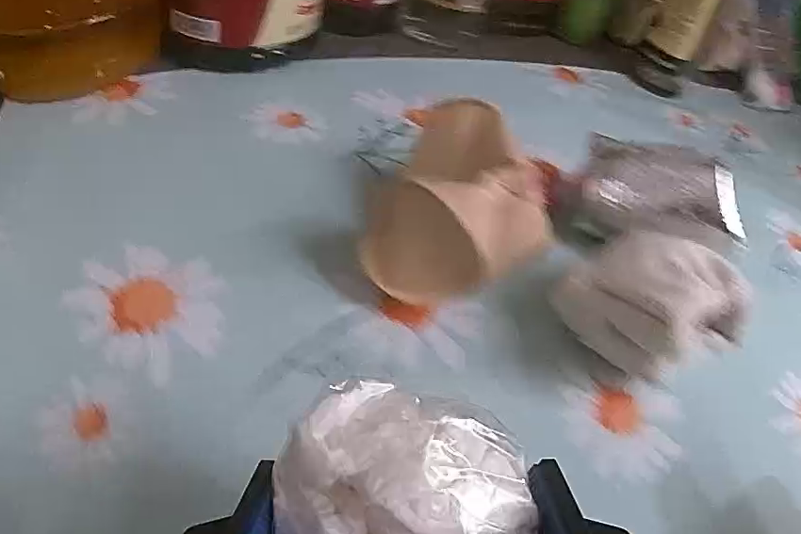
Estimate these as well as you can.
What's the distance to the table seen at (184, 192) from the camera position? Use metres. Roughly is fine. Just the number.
0.24
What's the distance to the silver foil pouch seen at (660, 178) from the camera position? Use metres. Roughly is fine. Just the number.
0.24
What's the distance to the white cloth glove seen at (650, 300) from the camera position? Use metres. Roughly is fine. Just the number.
0.20
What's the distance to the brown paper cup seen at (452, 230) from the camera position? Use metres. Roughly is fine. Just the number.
0.20
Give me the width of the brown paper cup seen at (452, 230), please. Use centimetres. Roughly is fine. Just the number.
8
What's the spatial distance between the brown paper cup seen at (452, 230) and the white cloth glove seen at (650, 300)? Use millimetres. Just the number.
75
